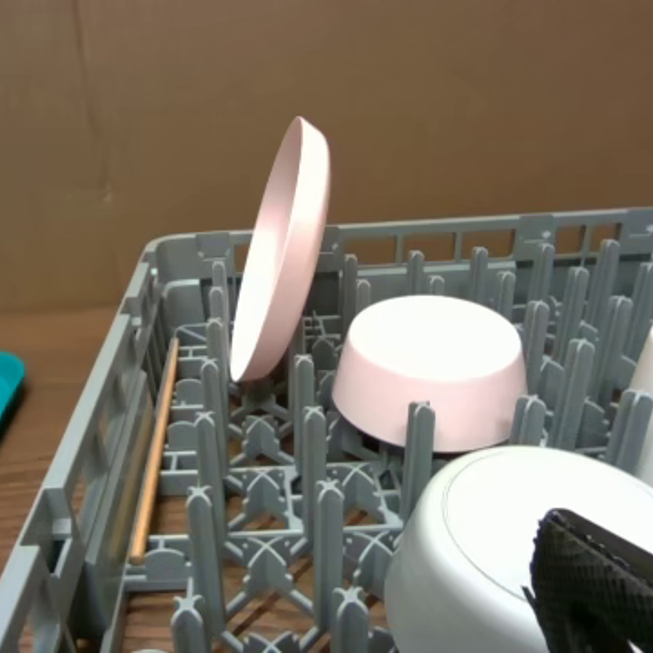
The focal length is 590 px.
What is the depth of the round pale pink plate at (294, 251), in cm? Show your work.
Physical size ≈ 15.0 cm
Edge pixels: (252, 378), (315, 127)
Size in the image = √((315 − 252)² + (378 − 127)²) = 259 px
Distance from the camera = focal length × physical size / size in the image = 590 × 15.0 / 259 = 34.2 cm
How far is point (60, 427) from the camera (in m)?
0.441
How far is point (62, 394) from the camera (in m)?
0.482
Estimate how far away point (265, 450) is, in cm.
37.7
